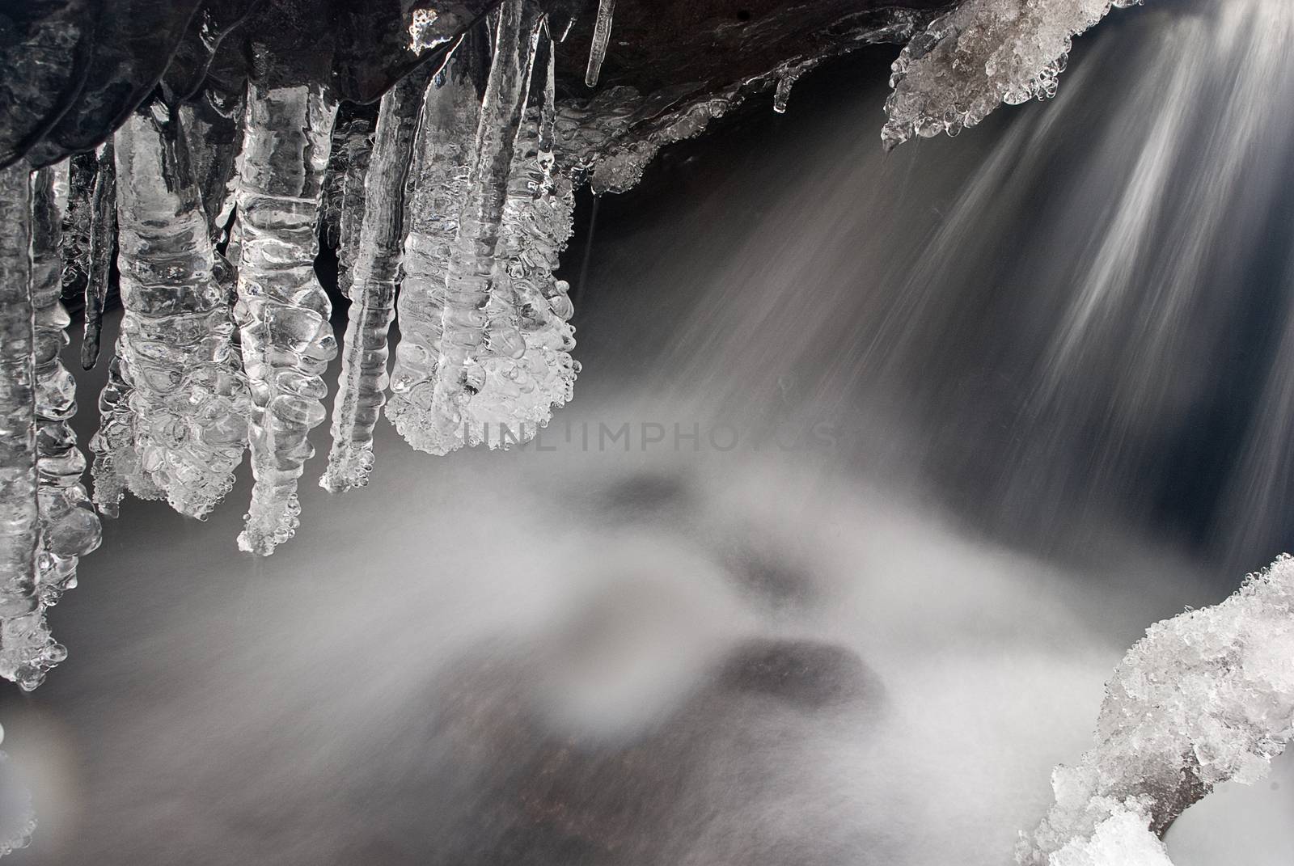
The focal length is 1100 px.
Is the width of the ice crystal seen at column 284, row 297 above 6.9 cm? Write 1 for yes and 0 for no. 0
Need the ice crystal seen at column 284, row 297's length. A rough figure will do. I make the ice crystal seen at column 284, row 297 about 19 cm.
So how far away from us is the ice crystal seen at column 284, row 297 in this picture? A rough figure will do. About 45 cm.
